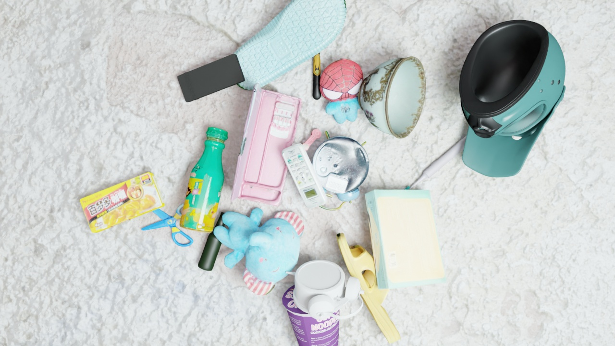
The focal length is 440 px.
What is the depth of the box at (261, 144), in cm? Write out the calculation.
Edges: (278, 92), (254, 201)
True size: about 22.1 cm
Size in the image = sqrt((278 - 254)^2 + (201 - 92)^2) = 112 px
Distance = focal length * true size / size in the image = 440 * 22.1 / 112 = 86.8 cm
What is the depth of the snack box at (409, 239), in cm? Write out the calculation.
Edges: (398, 189), (411, 286)
True size: about 19.6 cm
Size in the image = sqrt((411 - 398)^2 + (286 - 189)^2) = 98 px
Distance = focal length * true size / size in the image = 440 * 19.6 / 98 = 88.0 cm
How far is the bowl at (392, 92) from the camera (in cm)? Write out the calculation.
Edges: (397, 58), (397, 138)
True size: about 16.0 cm
Size in the image = 138 - 58 = 80 px
Distance = focal length * true size / size in the image = 440 * 16.0 / 80 = 88.0 cm
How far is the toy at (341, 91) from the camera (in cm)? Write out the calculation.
Edges: (346, 59), (339, 123)
True size: about 13.4 cm
Size in the image = sqrt((346 - 339)^2 + (123 - 59)^2) = 64 px
Distance = focal length * true size / size in the image = 440 * 13.4 / 64 = 92.1 cm
